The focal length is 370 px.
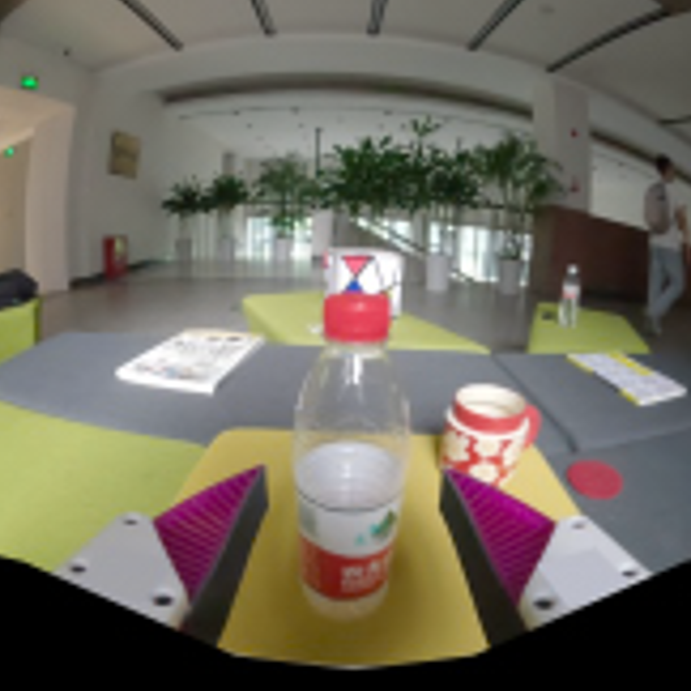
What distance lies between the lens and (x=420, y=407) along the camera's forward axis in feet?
2.130

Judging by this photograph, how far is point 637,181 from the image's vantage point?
6.415 m

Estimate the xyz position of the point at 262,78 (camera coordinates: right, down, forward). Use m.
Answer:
(-1.369, -4.242, 4.733)

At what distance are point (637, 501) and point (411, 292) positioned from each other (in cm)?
387.9

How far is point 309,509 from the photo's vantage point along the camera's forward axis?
190mm

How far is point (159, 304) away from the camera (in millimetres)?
3263

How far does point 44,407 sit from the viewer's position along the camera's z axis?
523 mm

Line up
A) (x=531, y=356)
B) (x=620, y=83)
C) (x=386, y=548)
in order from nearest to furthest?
(x=386, y=548) → (x=531, y=356) → (x=620, y=83)

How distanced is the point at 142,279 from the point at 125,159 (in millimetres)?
2034

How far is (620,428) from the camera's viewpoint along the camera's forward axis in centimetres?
53.8

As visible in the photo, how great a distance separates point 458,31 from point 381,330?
177.95 inches

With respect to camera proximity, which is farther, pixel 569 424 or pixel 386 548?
pixel 569 424

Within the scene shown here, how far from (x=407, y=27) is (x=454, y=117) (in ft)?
10.030

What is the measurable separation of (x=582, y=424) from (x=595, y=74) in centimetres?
490.6

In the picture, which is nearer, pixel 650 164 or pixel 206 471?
pixel 206 471

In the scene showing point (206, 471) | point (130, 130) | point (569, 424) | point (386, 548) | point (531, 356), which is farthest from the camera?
point (130, 130)

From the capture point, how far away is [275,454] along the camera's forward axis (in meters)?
0.432

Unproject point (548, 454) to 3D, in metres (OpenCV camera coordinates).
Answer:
(0.304, 0.167, 0.487)

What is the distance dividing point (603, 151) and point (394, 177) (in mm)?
5324

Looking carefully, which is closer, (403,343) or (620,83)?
(403,343)

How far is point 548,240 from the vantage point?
163.08 inches

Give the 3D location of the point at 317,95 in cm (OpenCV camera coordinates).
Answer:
(-47.3, -399.7, 501.7)

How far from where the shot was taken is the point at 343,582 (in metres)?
0.197
